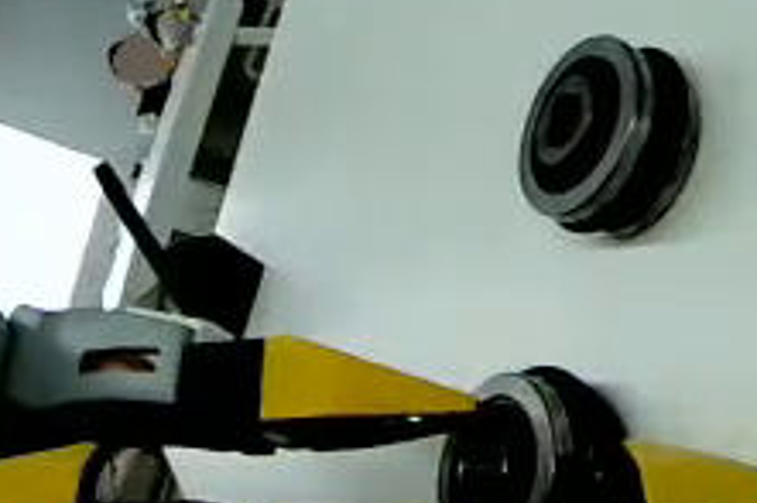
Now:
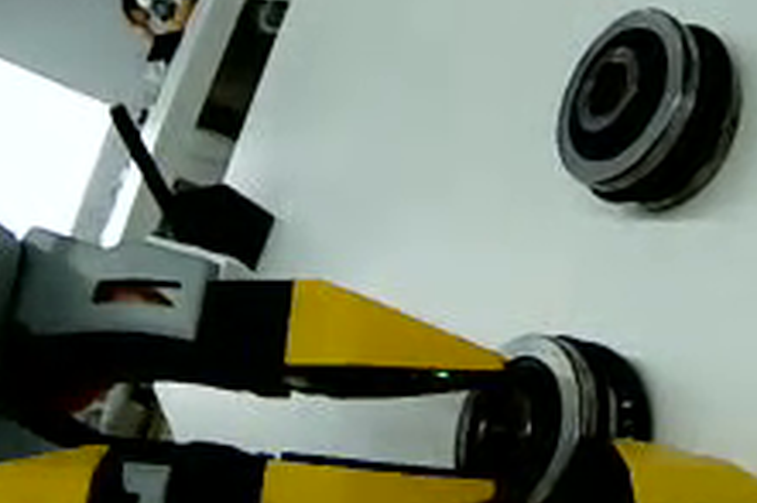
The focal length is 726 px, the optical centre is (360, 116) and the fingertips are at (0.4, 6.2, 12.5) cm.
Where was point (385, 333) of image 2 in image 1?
[356, 383]
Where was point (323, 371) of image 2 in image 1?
[299, 424]
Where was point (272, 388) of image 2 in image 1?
[254, 445]
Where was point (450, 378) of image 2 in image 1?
[424, 422]
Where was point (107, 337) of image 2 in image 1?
[95, 405]
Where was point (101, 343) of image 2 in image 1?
[89, 413]
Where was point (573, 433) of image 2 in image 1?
[548, 469]
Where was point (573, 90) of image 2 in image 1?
[531, 124]
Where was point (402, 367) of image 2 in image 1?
[376, 415]
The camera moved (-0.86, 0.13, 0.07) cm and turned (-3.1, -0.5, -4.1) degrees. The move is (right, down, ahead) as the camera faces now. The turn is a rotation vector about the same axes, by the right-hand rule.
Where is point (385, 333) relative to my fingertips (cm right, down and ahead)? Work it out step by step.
Match in image 1: (356, 383)
Lens distortion: small
Corrected for the turn = (356, 383) rotated by (3.1, 0.5, 4.1) degrees = (345, 339)
Disparity in x = 345 − 385 = -40 px
Pixels from centre = 345 − 360 = -15 px
Depth = (focal length × move right − pixels from centre × move ahead) ÷ disparity = (726 × (-0.86) − (-15) × 0.07) ÷ (-40) = (-624.36 − (-1.05)) ÷ (-40) = -623.31 ÷ (-40) = 15.6 cm
Right of the camera ≈ 0.6 cm
Down from the camera ≈ 4.8 cm
Offset = (right, down, depth) − fingertips = (0.6, 4.8, 15.6) − (0.4, 6.2, 12.5) = (0.2, -1.4, 3.1) cm
Is that point where the fingertips would close? no
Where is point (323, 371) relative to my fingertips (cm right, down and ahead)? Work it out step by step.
Match in image 1: (299, 424)
Lens distortion: too large to triangulate
Estimated depth ≈ 14.6 cm
Right of the camera ≈ -0.8 cm
Down from the camera ≈ 5.4 cm
Offset = (right, down, depth) − fingertips = (-0.8, 5.4, 14.6) − (0.4, 6.2, 12.5) = (-1.2, -0.8, 2.1) cm
Is that point where the fingertips would close? no
